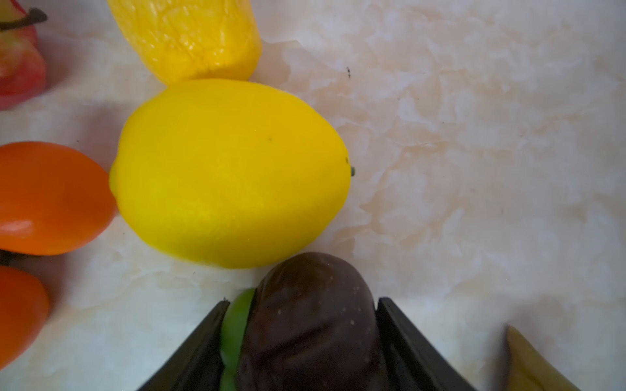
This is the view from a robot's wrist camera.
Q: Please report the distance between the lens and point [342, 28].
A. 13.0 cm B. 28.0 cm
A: A
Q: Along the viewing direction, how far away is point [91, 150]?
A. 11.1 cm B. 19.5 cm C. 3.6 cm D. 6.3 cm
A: A
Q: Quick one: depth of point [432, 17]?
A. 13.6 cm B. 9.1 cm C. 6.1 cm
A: A
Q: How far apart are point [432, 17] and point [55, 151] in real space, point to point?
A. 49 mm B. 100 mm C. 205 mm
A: C
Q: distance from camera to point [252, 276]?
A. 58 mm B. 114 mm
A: B
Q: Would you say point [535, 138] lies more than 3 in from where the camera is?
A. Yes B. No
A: A
